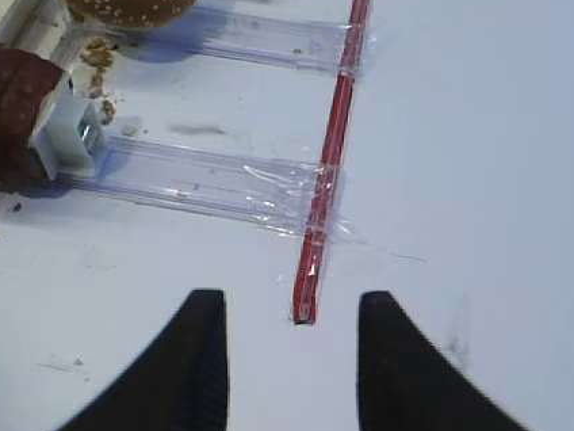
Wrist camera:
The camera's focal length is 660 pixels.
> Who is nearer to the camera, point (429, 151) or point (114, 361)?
point (114, 361)
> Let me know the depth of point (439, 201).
about 33.8 cm
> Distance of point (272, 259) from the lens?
about 32.0 cm
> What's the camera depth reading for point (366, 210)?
about 33.5 cm
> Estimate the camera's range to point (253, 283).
about 31.3 cm
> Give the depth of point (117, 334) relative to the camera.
about 30.0 cm
